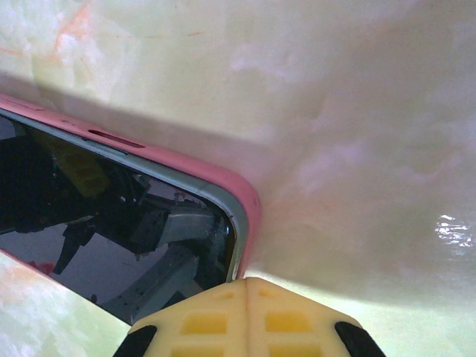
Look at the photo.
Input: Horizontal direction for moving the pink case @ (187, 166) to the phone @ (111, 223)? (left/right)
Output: Left
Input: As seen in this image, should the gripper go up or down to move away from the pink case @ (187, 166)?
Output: Down
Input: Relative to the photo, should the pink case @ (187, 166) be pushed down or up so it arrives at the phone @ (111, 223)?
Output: Down
